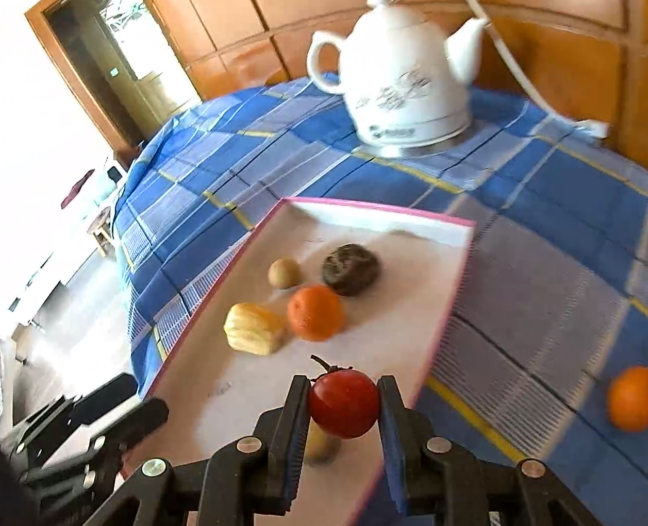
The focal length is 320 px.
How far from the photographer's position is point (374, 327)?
0.217 metres

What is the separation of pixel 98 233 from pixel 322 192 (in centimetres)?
197.6

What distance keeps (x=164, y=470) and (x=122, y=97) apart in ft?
14.870

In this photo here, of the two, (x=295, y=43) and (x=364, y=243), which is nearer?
(x=364, y=243)

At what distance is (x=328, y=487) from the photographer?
0.156 meters

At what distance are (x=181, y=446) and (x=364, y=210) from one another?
0.815ft

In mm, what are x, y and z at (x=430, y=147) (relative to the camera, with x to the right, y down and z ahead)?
(117, -134, 327)

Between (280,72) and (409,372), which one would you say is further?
(280,72)

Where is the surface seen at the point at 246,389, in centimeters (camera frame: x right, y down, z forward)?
(-5.9, 9.4, 22.0)

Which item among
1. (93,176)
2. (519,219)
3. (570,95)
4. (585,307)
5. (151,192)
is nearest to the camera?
(585,307)

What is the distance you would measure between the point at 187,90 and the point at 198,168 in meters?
4.039

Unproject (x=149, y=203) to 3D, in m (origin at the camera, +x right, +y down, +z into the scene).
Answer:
(-0.342, -0.125, 0.551)

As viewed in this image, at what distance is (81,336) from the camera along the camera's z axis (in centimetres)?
140.9

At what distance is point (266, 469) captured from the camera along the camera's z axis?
0.067 metres

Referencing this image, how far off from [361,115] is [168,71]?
438.1cm

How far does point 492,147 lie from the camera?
1.014 feet

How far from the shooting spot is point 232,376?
231 mm

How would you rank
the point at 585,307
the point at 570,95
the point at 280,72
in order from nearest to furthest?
the point at 585,307 → the point at 570,95 → the point at 280,72

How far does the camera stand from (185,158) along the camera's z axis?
2.093 ft

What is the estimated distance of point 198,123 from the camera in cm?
74.7

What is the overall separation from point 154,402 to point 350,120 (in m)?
0.437

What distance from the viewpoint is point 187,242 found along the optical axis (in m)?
0.342

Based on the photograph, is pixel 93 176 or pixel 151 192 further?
pixel 93 176
